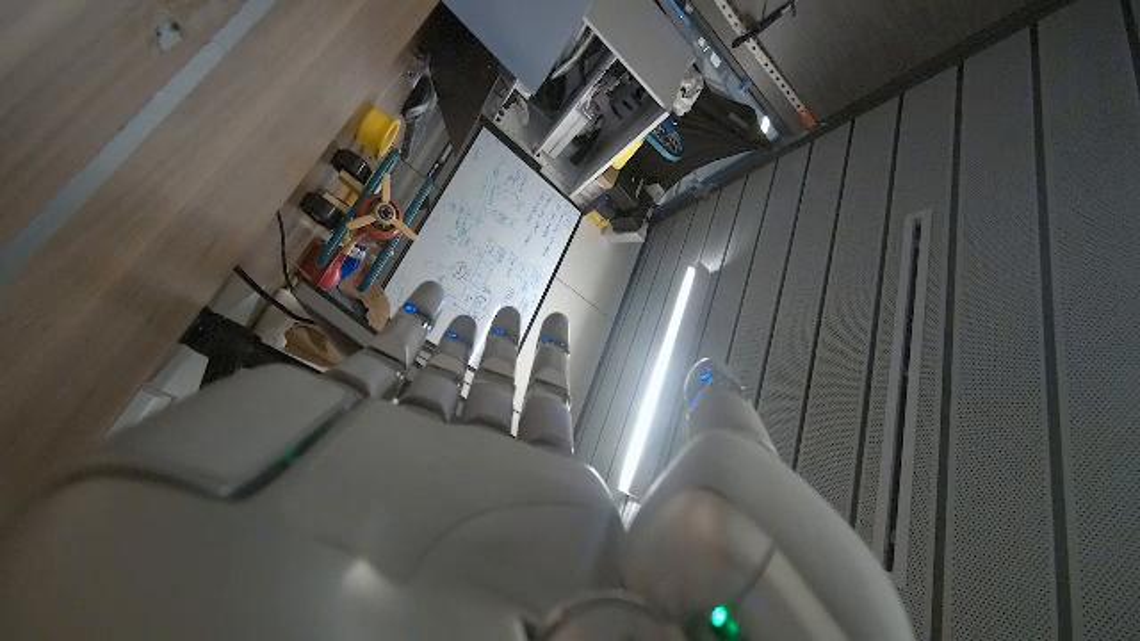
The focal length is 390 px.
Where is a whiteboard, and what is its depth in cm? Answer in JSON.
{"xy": [501, 223], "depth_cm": 219.1}
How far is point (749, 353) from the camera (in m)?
1.805
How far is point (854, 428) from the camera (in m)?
1.325
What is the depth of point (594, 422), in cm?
251.1
